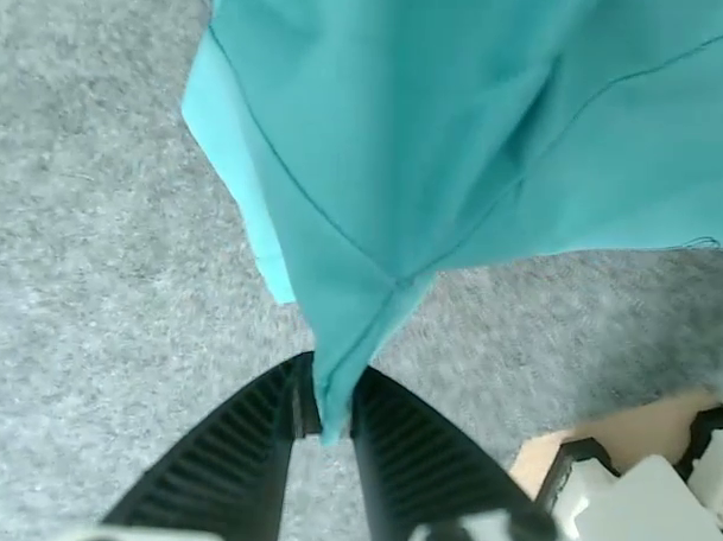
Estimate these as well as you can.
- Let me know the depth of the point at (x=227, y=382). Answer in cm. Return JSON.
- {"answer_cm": 20.4}
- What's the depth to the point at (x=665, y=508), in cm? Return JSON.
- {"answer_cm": 18.8}
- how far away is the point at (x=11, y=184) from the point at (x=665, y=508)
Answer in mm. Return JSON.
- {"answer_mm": 250}
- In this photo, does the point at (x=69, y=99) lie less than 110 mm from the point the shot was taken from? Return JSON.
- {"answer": false}
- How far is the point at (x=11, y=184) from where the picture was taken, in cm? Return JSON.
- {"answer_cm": 17.7}
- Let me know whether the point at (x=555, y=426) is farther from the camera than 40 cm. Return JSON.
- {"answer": false}
